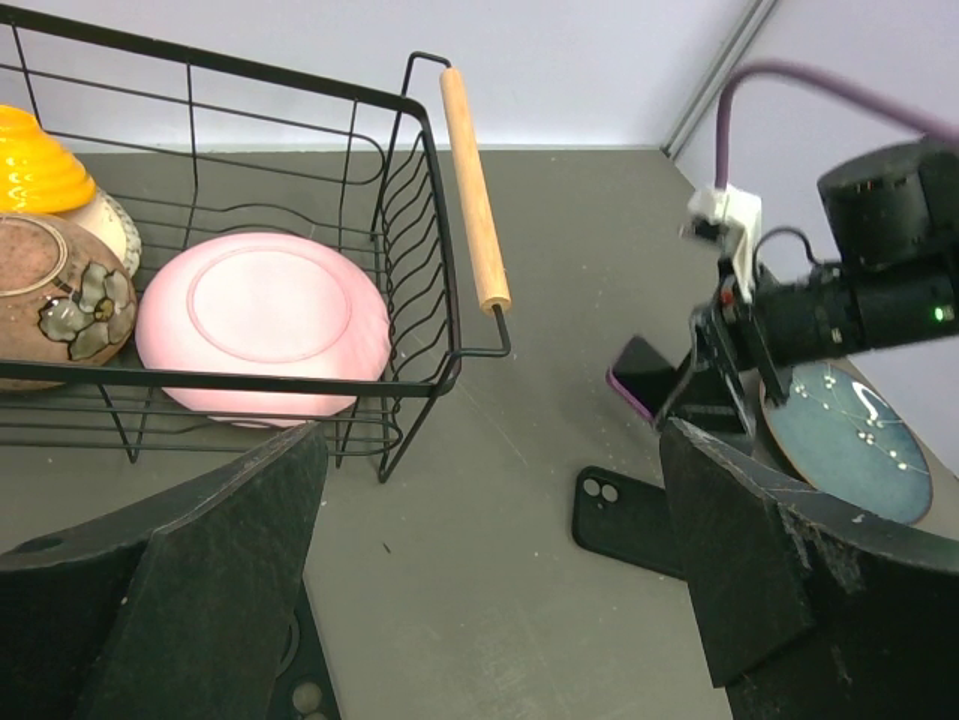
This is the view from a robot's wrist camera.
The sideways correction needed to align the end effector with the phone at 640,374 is twelve centimetres right.
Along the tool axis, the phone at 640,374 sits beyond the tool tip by twenty-three centimetres.
